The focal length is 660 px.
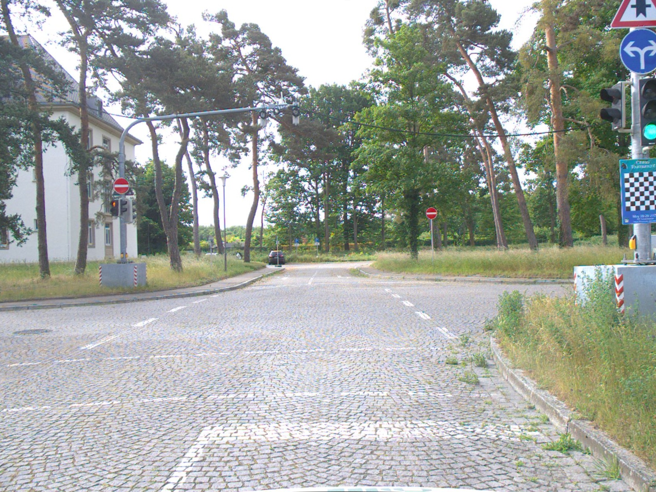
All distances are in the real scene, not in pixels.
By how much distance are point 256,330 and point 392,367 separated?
466 cm

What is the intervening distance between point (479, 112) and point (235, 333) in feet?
106

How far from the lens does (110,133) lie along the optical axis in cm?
5829

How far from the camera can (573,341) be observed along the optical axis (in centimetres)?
700

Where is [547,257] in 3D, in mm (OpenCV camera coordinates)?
(9793, 475, 29246)

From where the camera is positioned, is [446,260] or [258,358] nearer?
[258,358]

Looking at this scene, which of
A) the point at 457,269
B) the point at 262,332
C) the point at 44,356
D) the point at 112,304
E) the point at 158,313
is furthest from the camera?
the point at 457,269

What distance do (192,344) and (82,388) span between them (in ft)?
10.4

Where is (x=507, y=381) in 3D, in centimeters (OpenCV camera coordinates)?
(205, 148, 751)

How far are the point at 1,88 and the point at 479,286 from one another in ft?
68.8

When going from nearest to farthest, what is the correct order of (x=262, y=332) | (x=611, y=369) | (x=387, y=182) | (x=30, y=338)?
(x=611, y=369), (x=262, y=332), (x=30, y=338), (x=387, y=182)

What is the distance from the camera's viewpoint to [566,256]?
92.9 feet

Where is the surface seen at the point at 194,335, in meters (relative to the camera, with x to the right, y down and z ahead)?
(-2.45, 1.57, 12.22)

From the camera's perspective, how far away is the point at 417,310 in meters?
15.6

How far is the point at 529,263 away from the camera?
29.5m

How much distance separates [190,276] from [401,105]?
567 inches

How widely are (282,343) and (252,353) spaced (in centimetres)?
94

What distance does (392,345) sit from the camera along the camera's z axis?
10.3 meters

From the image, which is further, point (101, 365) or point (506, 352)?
point (101, 365)

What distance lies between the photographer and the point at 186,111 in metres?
28.3

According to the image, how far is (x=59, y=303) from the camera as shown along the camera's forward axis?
2177cm

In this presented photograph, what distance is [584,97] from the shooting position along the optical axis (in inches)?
1150

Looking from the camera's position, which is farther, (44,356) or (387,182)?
(387,182)
